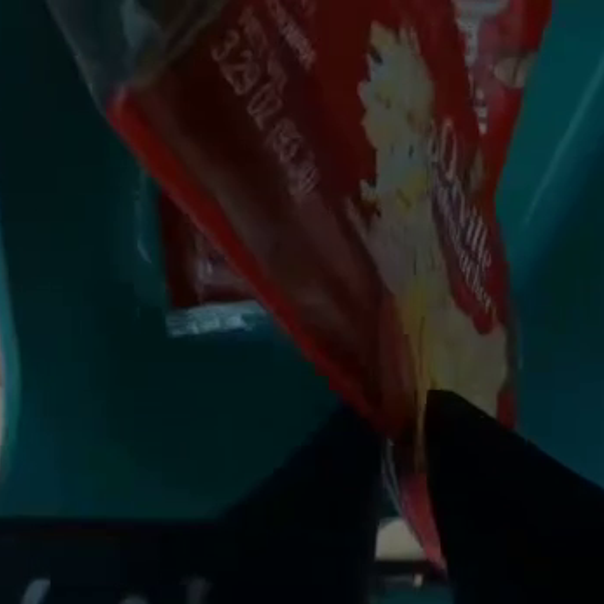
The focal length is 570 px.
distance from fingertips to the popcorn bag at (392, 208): 0.04 m
